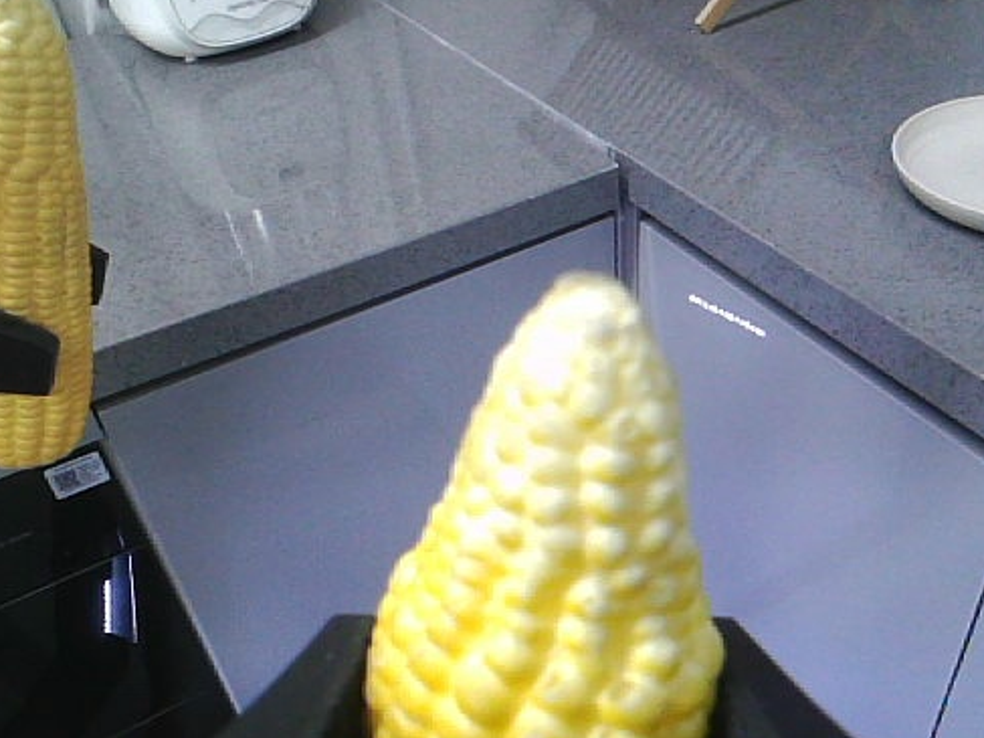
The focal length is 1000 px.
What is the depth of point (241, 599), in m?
0.933
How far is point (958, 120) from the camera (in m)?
0.838
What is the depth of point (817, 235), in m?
0.752
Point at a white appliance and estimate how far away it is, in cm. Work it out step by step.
Position in the image: (180, 21)
Edge pixels: (122, 23), (302, 23)
Size in the image = 302 − 122 = 180 px
Real size ≈ 18.5 cm
Depth = focal length × real size / size in the image = 1000 × 18.5 / 180 = 102.8 cm
